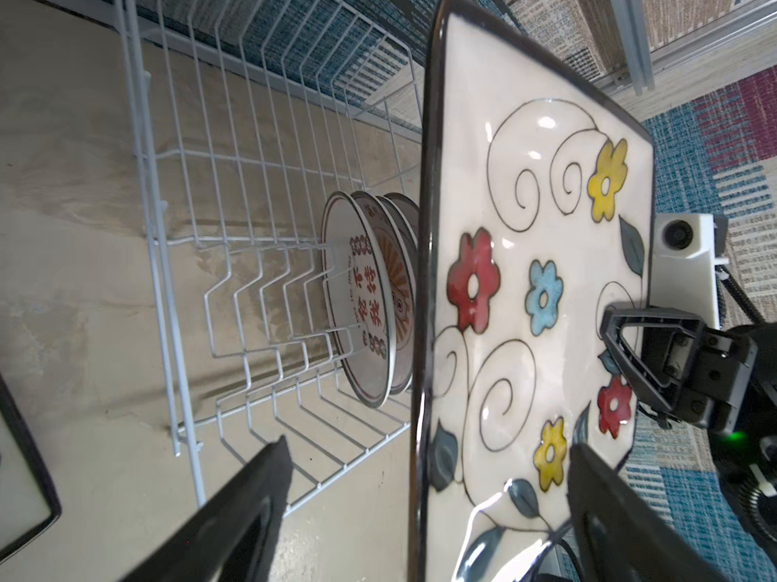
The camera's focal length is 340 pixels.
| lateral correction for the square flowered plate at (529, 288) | right |
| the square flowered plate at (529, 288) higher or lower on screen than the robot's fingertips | higher |
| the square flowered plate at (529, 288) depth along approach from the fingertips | 7.0 centimeters |
